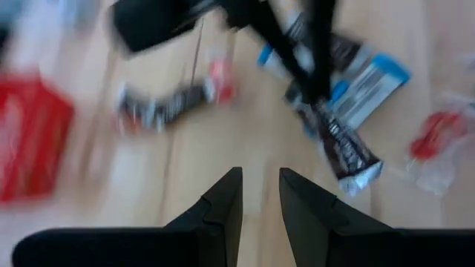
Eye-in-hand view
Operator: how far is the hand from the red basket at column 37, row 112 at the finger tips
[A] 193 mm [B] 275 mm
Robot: [B] 275 mm
